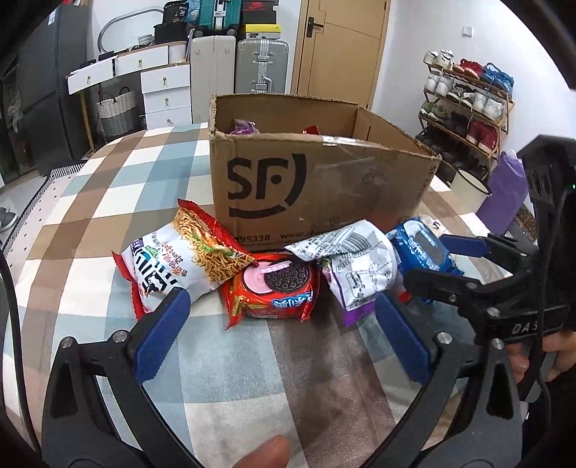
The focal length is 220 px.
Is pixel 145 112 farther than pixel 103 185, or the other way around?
pixel 145 112

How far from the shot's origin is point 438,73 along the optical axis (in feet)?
3.74

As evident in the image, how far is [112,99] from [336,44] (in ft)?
7.56

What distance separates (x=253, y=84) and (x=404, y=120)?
176.0 centimetres

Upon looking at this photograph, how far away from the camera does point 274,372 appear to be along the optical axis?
130mm

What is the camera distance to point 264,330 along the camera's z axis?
6.03 inches

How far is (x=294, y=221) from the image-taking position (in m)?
0.19

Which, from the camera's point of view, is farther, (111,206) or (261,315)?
(111,206)

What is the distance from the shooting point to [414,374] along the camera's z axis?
0.06 meters

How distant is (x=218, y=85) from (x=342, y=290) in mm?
1700

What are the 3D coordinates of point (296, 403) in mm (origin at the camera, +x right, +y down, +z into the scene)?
(9, 118, 112)

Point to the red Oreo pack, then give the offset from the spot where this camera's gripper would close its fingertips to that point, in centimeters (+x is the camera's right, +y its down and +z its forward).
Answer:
[277,288], offset (-0.3, 0.9, 2.0)

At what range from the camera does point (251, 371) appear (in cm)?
12.8

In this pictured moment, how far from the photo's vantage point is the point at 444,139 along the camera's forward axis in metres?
1.38

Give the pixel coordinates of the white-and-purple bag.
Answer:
(356, 263)

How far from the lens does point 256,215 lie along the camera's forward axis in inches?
6.85

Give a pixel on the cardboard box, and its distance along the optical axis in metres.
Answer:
(324,187), 0.168 metres

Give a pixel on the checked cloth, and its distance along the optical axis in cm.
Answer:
(119, 173), 29.6 cm

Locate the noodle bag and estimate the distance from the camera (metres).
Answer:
[180, 256], 0.135 metres

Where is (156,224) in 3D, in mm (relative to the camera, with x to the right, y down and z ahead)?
(-143, -2, 223)

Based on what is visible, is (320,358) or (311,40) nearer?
(320,358)

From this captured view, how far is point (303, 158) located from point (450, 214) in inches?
10.78
